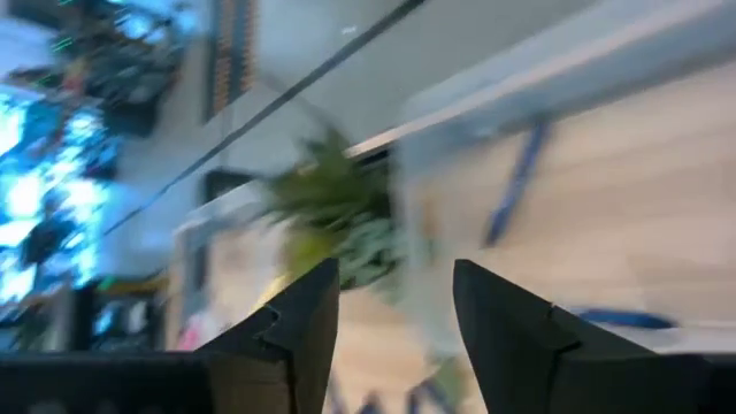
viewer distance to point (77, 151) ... 412.3 cm
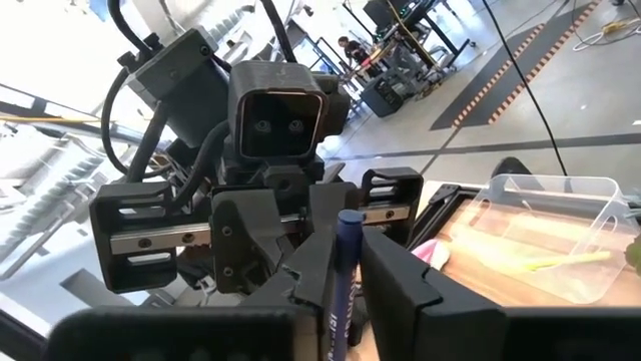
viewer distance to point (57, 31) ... 294.3 cm
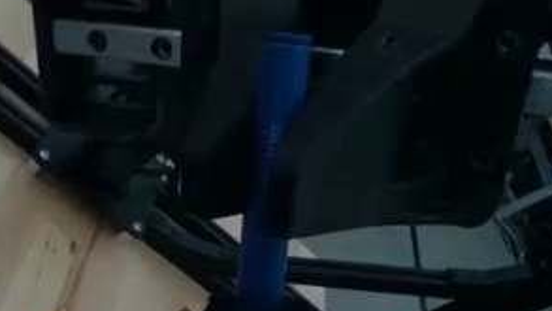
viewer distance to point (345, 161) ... 11.0 cm
